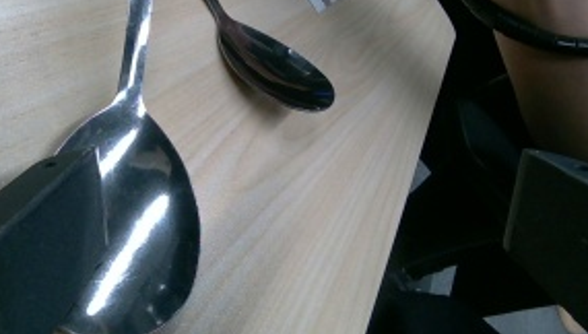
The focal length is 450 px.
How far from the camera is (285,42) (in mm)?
199

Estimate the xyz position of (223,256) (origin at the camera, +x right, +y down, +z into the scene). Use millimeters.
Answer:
(-20, 25, 125)

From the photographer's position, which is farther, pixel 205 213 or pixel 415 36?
pixel 415 36

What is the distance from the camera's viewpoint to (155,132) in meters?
0.111

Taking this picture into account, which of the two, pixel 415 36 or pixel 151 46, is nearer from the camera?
pixel 151 46

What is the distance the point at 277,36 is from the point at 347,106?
5.0 centimetres

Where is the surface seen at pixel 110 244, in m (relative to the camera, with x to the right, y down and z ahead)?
(-0.038, 0.016, 0.092)

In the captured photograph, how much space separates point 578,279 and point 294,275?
83 millimetres

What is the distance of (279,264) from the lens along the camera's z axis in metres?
0.141

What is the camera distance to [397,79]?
0.287 meters

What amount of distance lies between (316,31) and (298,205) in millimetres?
106

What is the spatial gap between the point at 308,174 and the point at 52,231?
11.2 centimetres

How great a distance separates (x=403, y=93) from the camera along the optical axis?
285 millimetres

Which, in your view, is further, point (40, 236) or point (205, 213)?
point (205, 213)

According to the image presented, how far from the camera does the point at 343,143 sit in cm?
20.1

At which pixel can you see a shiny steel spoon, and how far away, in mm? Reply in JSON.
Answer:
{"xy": [128, 229], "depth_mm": 96}

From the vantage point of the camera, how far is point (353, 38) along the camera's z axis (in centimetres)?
26.0

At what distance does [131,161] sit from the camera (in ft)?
0.337
